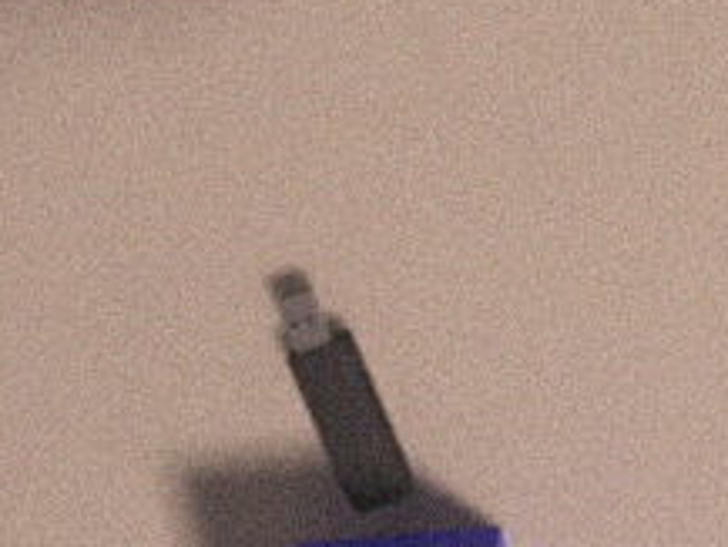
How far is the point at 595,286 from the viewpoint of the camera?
0.291 m

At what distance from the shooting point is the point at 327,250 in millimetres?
300

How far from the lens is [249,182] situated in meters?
0.299

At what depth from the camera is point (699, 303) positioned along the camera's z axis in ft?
0.944

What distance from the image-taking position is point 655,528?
30.4 cm

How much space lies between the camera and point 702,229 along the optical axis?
28.3 centimetres

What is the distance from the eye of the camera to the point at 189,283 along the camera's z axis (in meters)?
0.309

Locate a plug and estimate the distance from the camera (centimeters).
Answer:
[343,407], 29.9 centimeters
